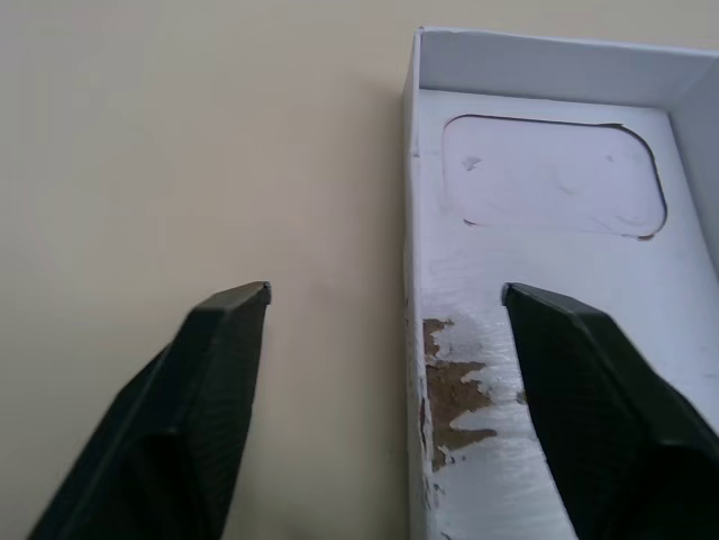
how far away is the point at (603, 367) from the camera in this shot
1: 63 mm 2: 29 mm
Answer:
1
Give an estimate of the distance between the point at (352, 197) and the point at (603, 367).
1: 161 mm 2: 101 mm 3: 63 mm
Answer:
2
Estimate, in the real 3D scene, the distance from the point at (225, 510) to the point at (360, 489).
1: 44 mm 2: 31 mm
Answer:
1
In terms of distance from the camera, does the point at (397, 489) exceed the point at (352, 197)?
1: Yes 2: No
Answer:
2
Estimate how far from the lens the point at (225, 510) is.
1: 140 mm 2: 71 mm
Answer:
2
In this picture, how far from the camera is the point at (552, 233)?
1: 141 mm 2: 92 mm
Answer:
1
